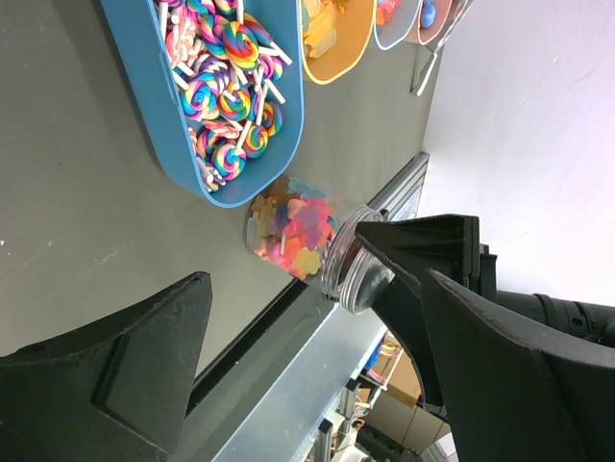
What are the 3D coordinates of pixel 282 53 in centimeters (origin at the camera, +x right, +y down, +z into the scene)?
(-1.9, -11.3, 23.8)

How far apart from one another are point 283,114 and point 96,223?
14.4cm

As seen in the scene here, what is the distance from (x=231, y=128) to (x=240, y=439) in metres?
0.437

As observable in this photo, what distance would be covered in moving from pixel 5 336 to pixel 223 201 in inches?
5.30

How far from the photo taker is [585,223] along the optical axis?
2.264ft

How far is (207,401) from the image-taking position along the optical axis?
0.394 metres

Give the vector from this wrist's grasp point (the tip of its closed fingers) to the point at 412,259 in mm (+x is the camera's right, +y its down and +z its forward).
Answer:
(69, 0, 112)

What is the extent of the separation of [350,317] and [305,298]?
0.254 metres

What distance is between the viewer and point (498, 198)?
764 mm

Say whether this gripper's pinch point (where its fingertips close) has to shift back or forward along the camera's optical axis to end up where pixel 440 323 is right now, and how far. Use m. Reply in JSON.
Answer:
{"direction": "back", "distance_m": 0.026}

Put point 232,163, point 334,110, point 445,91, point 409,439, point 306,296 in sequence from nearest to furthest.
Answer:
point 232,163
point 334,110
point 306,296
point 445,91
point 409,439

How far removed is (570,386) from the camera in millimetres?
60

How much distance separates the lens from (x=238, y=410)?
46.9 centimetres

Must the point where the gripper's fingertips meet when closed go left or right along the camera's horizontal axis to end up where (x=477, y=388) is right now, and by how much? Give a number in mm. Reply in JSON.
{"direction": "right", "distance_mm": 41}

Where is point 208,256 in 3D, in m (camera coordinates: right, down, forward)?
(-0.086, 0.020, 0.310)

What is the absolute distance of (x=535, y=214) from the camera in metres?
0.736

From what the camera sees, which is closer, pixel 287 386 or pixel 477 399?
pixel 477 399

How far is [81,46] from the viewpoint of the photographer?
0.172m

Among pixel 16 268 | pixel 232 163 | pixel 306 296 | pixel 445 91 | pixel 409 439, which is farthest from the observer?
pixel 409 439

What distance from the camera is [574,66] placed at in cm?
58.0

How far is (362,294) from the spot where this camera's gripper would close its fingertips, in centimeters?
17.2

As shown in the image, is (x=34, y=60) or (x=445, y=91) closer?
(x=34, y=60)

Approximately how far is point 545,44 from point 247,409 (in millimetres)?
701

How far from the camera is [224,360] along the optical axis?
0.413 metres

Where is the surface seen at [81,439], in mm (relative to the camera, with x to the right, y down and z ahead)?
(-44, 39, 70)

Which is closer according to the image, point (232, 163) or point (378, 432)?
point (232, 163)

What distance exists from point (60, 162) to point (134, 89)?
5.1 centimetres
